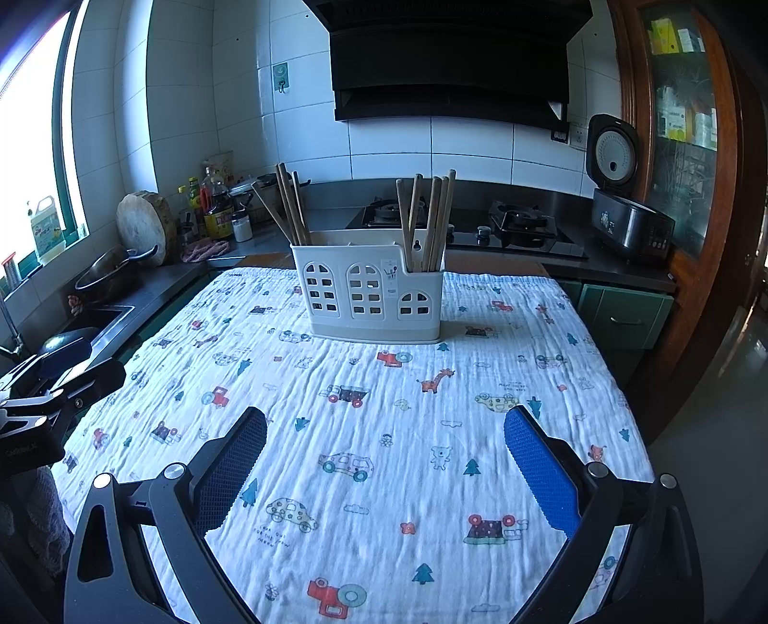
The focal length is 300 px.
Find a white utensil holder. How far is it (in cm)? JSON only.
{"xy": [361, 293], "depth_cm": 37.1}
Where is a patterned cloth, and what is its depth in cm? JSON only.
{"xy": [385, 501], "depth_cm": 22.7}
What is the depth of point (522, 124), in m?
0.857
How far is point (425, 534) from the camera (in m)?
0.198
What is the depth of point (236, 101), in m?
0.927
